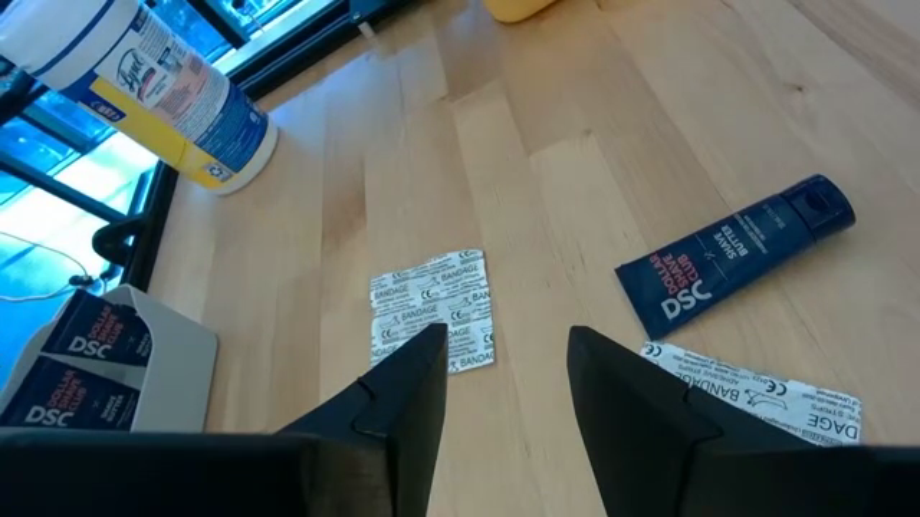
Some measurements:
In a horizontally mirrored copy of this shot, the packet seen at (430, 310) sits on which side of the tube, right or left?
right
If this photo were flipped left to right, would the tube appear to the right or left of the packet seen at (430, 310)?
left
